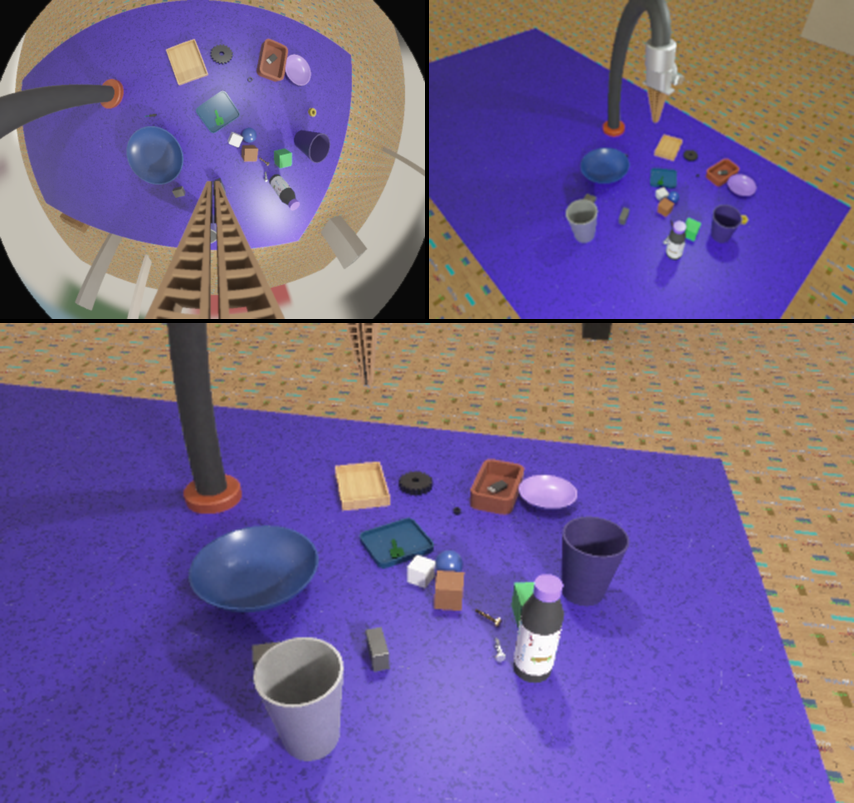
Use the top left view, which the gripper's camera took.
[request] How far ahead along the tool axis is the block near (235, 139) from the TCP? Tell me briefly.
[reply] Something like 9.9 inches.
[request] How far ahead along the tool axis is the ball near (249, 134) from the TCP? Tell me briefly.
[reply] Something like 9.6 inches.
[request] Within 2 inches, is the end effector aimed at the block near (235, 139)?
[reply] no
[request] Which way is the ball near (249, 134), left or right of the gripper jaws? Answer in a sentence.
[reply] I'd say right.
